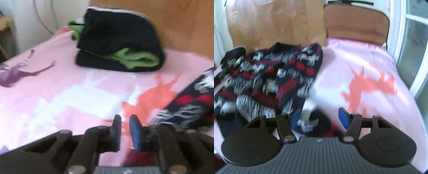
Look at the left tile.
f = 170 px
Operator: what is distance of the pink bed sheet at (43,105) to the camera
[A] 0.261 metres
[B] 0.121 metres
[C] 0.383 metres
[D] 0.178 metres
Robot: [A]
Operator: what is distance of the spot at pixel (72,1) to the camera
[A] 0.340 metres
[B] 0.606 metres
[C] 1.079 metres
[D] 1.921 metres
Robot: [B]
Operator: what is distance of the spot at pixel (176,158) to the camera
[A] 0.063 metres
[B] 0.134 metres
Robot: [A]
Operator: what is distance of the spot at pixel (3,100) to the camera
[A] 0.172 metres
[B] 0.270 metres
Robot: [B]
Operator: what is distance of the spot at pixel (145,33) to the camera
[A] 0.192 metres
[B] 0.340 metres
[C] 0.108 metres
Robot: [B]
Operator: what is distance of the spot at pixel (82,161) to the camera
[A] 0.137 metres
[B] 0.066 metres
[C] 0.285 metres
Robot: [B]
